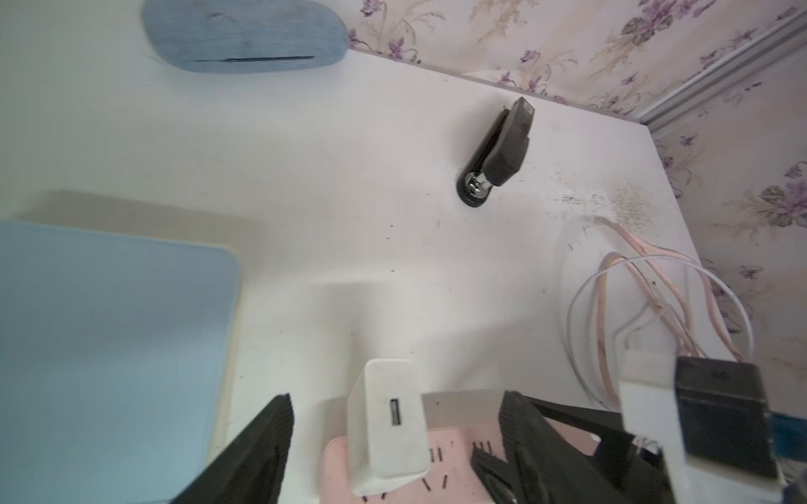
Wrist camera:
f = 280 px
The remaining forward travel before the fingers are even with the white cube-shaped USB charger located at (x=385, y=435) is 0.023 m.
